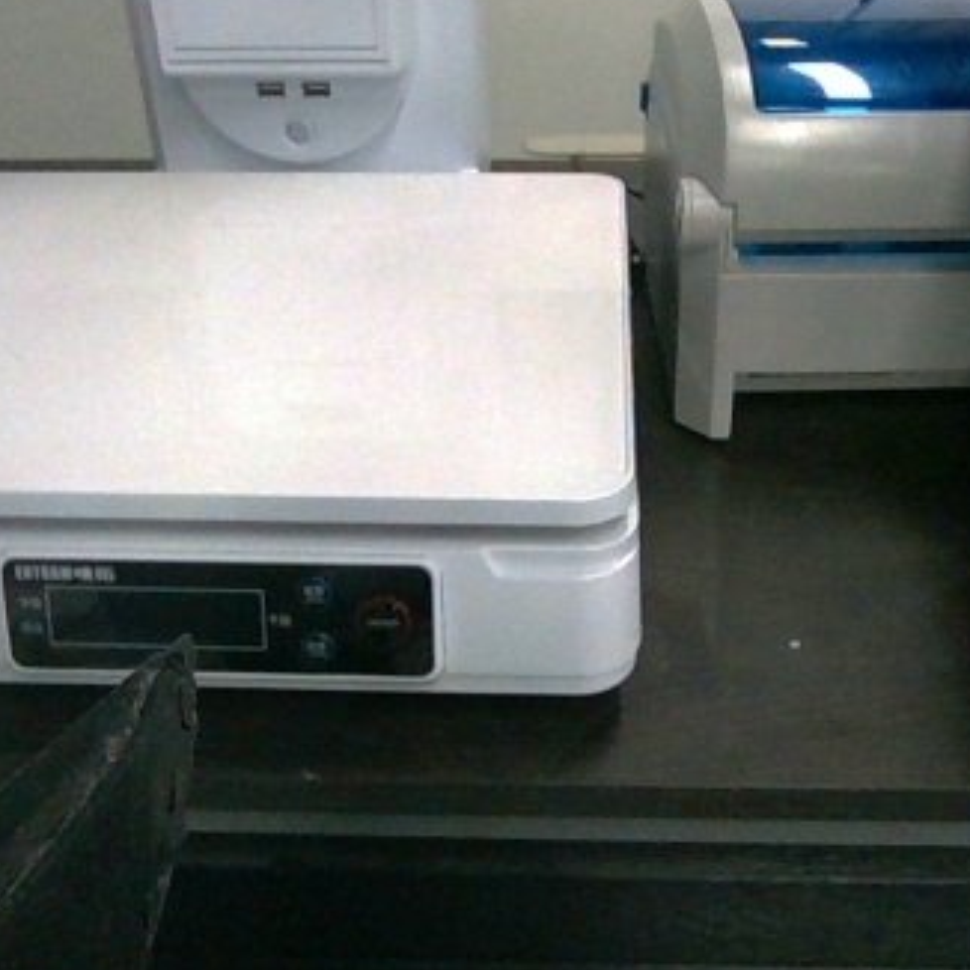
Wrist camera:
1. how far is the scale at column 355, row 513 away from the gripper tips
10.3in
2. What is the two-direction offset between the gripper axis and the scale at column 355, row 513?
left 2.9in, then down 5.2in
